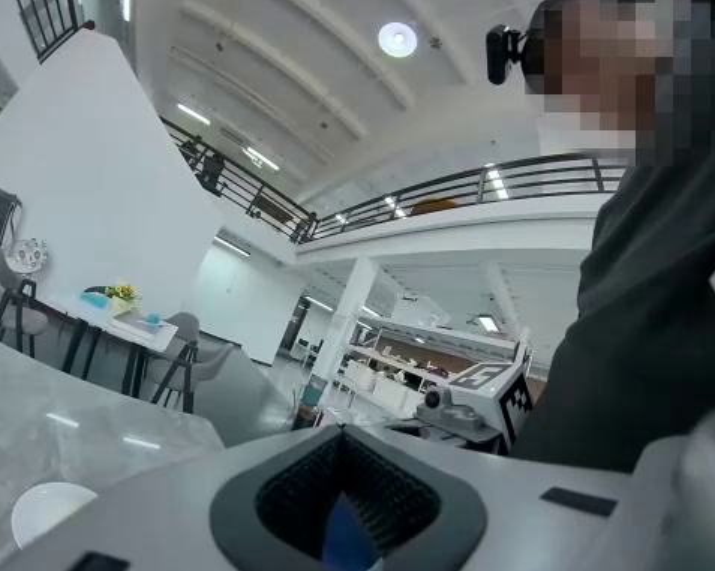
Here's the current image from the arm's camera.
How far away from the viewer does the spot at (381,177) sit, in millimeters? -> I'd say 5491mm.
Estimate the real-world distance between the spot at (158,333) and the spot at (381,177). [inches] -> It comes to 222.8in.
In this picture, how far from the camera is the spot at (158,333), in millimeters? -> It's about 1007mm away.
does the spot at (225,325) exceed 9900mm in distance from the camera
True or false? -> false
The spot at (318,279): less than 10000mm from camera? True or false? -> true
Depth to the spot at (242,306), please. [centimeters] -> The spot at (242,306) sits about 483.5cm away.
